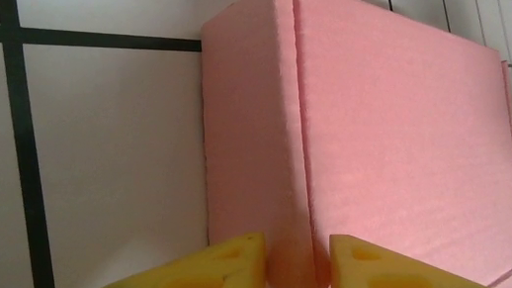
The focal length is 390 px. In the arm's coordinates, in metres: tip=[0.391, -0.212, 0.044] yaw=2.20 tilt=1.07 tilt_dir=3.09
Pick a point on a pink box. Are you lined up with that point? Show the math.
Pink box: pixel (358, 121)
Where the gripper would land, going straight down: (295, 253)
Gap right in the image ≈ 0.017 m
Gap up in the image ≈ 0.033 m
Image right, in the arm's axes = (cos(yaw), sin(yaw)) = (cos(2.20), sin(2.20)) = (-0.589, 0.808)
Image up, in the arm's axes = (-sin(yaw), cos(yaw)) = (-0.808, -0.589)
Move = gap right · image right + gap up · image up = 0.017 · (-0.589, 0.808) + 0.033 · (-0.808, -0.589) = (-0.037, -0.006) m
Goal = tip + move = (0.391, -0.212) + (-0.037, -0.006) = (0.354, -0.218) m
Distance to move = √((-0.037)² + (-0.006)²) = 0.037 m
Lined up (within 0.02 m)? 0.037 ≥ 0.02, so no
